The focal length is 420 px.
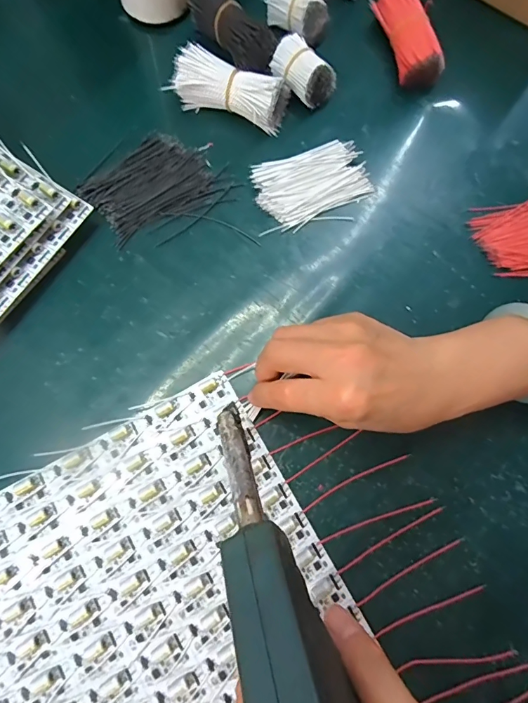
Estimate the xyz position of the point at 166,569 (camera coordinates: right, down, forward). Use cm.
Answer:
(-6.5, 14.5, 27.8)

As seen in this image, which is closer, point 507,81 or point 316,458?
point 316,458

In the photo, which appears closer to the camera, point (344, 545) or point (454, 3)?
point (344, 545)

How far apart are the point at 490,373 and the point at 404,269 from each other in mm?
120

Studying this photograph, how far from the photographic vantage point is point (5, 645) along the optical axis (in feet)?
0.863

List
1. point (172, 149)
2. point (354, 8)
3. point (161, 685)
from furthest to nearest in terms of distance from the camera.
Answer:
1. point (354, 8)
2. point (172, 149)
3. point (161, 685)

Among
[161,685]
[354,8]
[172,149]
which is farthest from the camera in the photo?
[354,8]

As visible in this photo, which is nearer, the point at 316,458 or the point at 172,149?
the point at 316,458

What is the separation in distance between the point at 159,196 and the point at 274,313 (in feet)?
0.448

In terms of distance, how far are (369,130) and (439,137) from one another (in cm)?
6.1

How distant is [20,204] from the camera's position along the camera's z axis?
29.6cm

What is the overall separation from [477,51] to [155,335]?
380mm

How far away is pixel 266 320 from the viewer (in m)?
0.324

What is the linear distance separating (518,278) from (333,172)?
0.174 metres

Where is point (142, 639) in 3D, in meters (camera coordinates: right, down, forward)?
(-0.078, 0.184, 0.267)

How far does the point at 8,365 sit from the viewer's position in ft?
1.006

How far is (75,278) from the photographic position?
32.7 cm

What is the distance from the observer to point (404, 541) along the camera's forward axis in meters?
0.289

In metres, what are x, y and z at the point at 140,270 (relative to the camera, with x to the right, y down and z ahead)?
(-0.098, -0.064, 0.331)

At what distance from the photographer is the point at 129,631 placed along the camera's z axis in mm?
269

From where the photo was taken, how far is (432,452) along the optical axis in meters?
0.305

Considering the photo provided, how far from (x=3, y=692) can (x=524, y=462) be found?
0.377 meters

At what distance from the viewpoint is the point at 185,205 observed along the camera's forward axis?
0.343 metres
